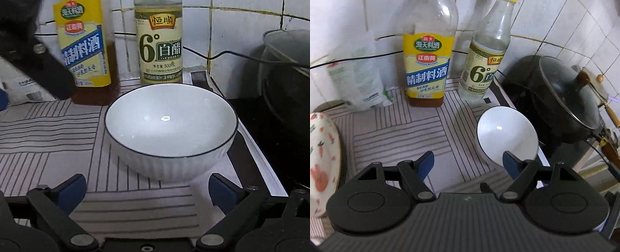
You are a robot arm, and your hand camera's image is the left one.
**Question:** Work out how far the striped mat near (38, 141) is from the camera's viewpoint. Use mm. Leave out the unit.
**Answer:** 263

**Question:** What's the distance from my viewpoint to the cooking-wine bottle near (84, 41) in mm? Leave out the unit.
**Answer:** 269

**Question:** Which is the more faraway one, the vinegar bottle near (159, 26) or pixel (67, 172)?
**Answer:** vinegar bottle near (159, 26)

